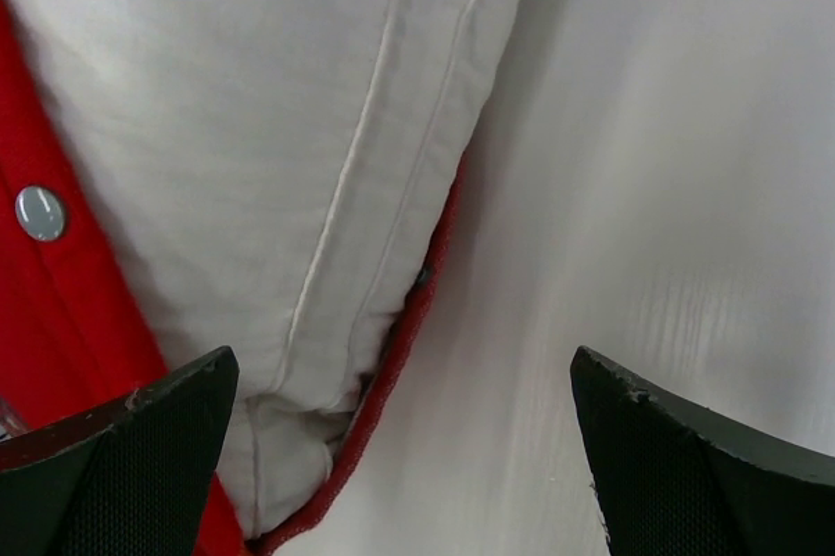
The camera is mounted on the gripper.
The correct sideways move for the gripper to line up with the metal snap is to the left.
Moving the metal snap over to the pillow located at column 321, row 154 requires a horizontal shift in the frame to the right.
